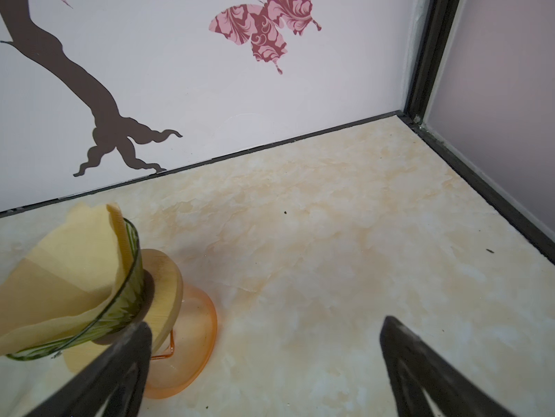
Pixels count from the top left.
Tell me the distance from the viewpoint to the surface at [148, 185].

45.8 cm

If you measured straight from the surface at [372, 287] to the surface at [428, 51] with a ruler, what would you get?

40.2 cm

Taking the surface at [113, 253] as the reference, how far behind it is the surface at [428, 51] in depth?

22.8 cm

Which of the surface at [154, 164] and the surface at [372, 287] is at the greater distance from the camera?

The surface at [154, 164]

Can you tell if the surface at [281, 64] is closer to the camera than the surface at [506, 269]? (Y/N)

N

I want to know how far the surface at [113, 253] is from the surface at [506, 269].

38.8 cm

